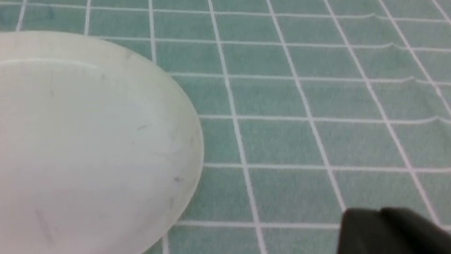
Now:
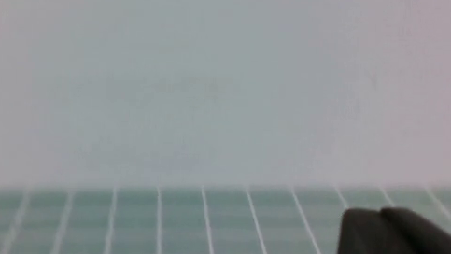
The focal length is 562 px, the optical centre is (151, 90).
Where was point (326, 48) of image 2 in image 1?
out of view
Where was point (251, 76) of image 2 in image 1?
out of view
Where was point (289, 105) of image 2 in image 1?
out of view
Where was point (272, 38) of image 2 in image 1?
out of view
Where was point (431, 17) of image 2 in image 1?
out of view
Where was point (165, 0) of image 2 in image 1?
out of view
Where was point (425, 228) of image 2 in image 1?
on the gripper
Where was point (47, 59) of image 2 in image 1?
out of view
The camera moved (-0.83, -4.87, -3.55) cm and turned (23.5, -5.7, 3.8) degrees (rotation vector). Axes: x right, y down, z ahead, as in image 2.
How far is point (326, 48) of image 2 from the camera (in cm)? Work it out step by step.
Same point in image 1: out of view, so can't triangulate
Depth by eye ≈ 53.7 cm
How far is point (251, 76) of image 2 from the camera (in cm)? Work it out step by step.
Same point in image 1: out of view, so can't triangulate
Depth by eye ≈ 54.8 cm
